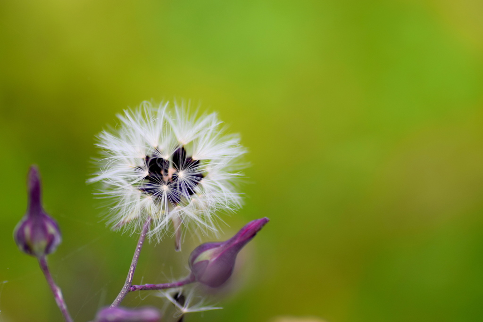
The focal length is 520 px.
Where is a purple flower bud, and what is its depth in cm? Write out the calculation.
Location: (37, 223)
Opposite edges: (32, 166), (38, 257)
Size in pixels = sqrt((38 - 32)**2 + (257 - 166)**2) = 91 px
True size ~ 1.0 cm
Distance = focal length * true size / size in pixels = 520 * 1.0 / 91 = 5.7 cm
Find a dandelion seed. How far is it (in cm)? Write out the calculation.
Location: (168, 169)
Opposite edges: (98, 161), (239, 177)
Size in pixels = sqrt((239 - 98)**2 + (177 - 161)**2) = 142 px
True size ~ 2.1 cm
Distance = focal length * true size / size in pixels = 520 * 2.1 / 142 = 7.7 cm
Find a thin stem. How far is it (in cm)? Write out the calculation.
Location: (133, 265)
Opposite edges: (114, 307), (150, 218)
Size in pixels = sqrt((150 - 114)**2 + (307 - 218)**2) = 96 px
True size ~ 1.2 cm
Distance = focal length * true size / size in pixels = 520 * 1.2 / 96 = 6.5 cm
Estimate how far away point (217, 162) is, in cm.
7.8
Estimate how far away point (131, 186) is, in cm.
7.4
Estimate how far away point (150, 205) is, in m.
0.072
